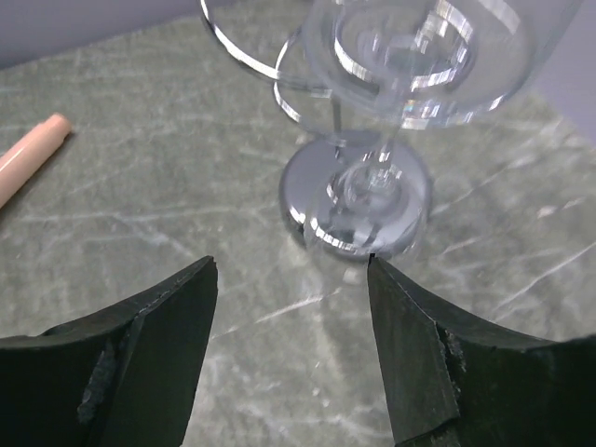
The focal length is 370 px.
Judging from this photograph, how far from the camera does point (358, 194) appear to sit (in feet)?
1.12

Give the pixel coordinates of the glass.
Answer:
(424, 56)

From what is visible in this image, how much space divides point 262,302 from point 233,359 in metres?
0.05

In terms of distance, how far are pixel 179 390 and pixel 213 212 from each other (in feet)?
0.91

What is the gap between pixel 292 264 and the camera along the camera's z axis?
0.33m

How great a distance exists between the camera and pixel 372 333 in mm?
295

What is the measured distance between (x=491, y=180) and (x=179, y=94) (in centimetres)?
38.6

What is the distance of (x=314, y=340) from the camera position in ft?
0.98

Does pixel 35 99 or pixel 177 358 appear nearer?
pixel 177 358

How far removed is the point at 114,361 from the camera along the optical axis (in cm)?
7.1

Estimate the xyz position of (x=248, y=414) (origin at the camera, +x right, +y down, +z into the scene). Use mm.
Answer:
(-43, 145, 274)

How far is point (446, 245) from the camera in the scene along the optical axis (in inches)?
12.95

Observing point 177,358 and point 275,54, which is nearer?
point 177,358

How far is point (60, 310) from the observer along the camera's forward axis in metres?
0.33

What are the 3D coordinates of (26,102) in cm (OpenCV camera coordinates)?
(-38.3, -16.3, 49.9)

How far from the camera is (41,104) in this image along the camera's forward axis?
1.619 feet

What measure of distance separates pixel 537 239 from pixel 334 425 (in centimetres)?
23.5
